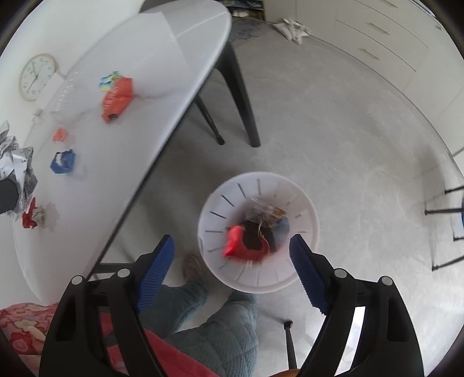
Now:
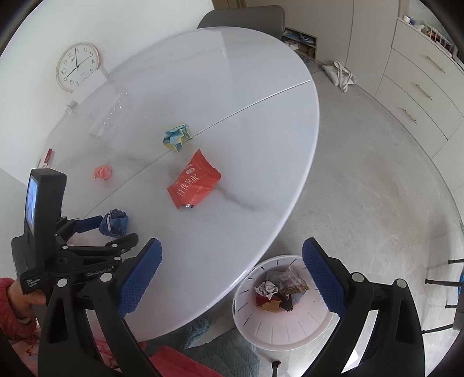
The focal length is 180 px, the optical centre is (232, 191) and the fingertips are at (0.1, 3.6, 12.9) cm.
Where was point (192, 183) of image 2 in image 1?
[114, 97]
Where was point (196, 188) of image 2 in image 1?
[118, 100]
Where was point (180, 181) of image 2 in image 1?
[105, 98]
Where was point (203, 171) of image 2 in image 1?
[122, 84]
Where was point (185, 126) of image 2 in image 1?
[116, 71]
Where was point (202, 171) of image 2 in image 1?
[121, 85]
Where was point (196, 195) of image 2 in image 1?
[118, 105]
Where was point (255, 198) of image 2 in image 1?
[165, 89]
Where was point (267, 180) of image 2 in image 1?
[176, 75]
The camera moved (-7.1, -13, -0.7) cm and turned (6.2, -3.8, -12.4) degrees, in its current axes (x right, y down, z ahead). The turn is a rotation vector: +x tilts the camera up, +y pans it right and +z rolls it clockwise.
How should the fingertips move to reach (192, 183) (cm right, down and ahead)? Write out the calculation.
Match in image 1: (114, 97)
Lens distortion: too large to triangulate
Depth ≈ 21.0 cm
Right of the camera = (x - centre x) × depth / focal length = (192 - 232) × 21.0 / 180 = -4.7 cm
Down from the camera = (y - centre y) × depth / focal length = (183 - 191) × 21.0 / 180 = -0.9 cm
Offset = (right, down, depth) - fingertips = (-4.7, -0.9, 21.0) - (0.1, 3.6, 12.9) = (-4.8, -4.5, 8.1) cm
Between the fingers? no
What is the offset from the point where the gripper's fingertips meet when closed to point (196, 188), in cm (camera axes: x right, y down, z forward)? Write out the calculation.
Match in image 1: (118, 100)
Lens distortion: too large to triangulate
Depth ≈ 21.3 cm
Right of the camera = (x - centre x) × depth / focal length = (196 - 232) × 21.3 / 180 = -4.3 cm
Down from the camera = (y - centre y) × depth / focal length = (188 - 191) × 21.3 / 180 = -0.4 cm
Offset = (right, down, depth) - fingertips = (-4.3, -0.4, 21.3) - (0.1, 3.6, 12.9) = (-4.4, -4.0, 8.4) cm
Between the fingers? no
